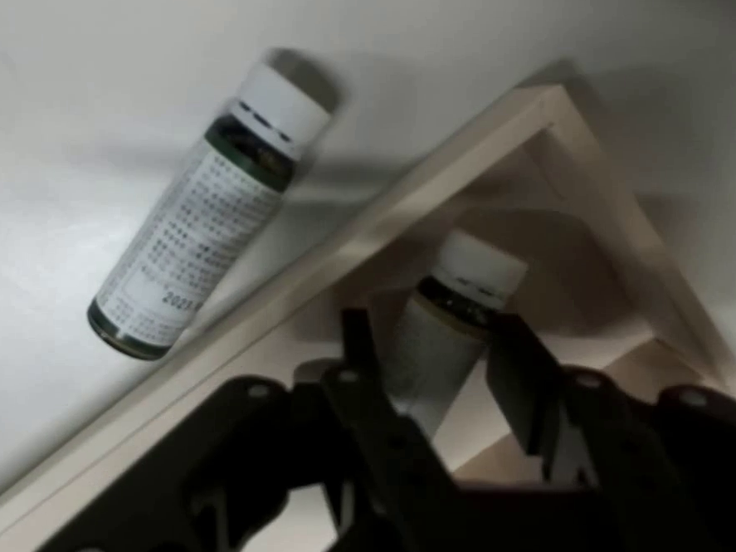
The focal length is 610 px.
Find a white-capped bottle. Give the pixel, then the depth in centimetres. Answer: <478, 268>, 15.0 cm
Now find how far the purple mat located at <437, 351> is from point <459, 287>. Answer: I don't see the purple mat anywhere in the frame.
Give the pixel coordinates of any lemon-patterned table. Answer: I can't see the lemon-patterned table here.
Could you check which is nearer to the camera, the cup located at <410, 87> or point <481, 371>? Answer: I can't see the cup here.
